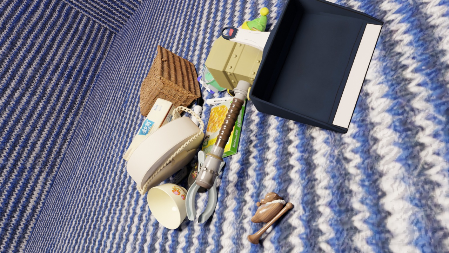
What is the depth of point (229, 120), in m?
0.654
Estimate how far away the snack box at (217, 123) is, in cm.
85.7
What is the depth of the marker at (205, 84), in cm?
107.1
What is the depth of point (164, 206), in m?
0.795
